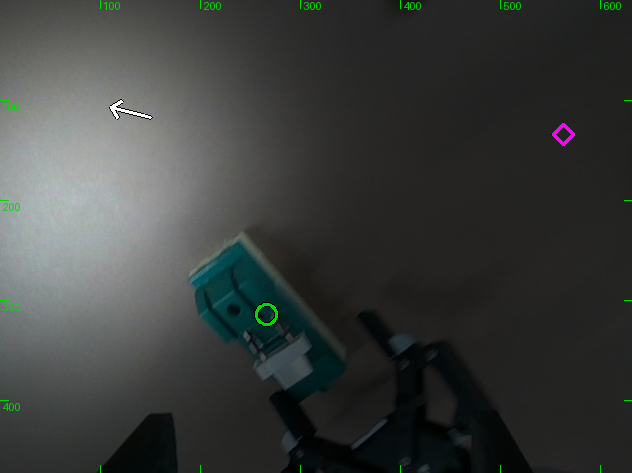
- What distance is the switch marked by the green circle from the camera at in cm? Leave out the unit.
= 31.7
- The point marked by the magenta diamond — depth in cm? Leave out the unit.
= 31.7
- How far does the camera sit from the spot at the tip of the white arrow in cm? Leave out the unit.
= 32.5
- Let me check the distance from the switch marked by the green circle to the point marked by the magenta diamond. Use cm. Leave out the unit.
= 22.4
